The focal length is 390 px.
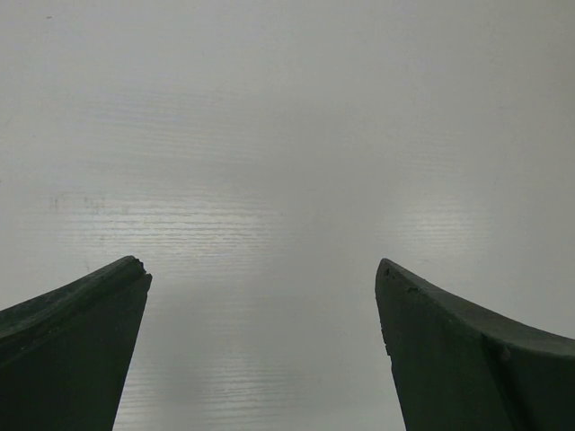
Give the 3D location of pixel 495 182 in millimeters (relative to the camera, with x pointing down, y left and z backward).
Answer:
(-28, -181, -346)

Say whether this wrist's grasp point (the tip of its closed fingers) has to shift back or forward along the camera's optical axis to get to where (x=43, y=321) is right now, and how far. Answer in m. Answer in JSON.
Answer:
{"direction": "back", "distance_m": 0.066}

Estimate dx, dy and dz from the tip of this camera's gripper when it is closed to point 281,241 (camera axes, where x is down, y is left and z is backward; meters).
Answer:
(0.002, -0.006, -0.144)

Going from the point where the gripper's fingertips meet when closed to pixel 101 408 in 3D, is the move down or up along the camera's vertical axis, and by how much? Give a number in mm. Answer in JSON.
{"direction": "down", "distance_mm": 37}

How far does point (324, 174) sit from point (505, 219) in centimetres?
16.6

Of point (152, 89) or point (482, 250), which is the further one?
point (482, 250)

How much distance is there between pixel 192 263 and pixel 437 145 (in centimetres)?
22.5

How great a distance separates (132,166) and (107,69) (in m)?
0.076

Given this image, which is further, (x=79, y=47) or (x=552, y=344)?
(x=79, y=47)

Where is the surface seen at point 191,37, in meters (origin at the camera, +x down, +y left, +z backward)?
(-0.138, 0.074, -0.300)

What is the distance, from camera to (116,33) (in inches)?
11.27

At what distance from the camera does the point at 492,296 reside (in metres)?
0.329

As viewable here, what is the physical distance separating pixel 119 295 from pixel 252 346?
173mm

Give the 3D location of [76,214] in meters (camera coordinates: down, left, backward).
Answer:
(-0.001, 0.146, -0.262)

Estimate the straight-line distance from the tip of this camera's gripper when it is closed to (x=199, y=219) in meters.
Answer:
0.143

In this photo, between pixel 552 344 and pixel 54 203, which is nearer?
pixel 552 344

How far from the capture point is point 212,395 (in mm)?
266

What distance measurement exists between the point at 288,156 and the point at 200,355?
6.30 inches

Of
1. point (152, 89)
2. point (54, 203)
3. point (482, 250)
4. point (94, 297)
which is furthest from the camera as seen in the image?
point (482, 250)

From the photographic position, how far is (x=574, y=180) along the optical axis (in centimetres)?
36.6

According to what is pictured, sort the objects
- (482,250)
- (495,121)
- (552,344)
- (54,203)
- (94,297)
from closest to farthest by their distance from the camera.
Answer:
(552,344)
(94,297)
(54,203)
(482,250)
(495,121)

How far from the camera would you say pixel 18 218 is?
9.96 inches

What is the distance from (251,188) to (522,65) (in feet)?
0.934

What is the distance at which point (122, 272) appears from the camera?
0.124 meters

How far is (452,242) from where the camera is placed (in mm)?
327

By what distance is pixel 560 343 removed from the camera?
0.242 ft

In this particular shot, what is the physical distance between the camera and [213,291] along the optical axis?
276mm
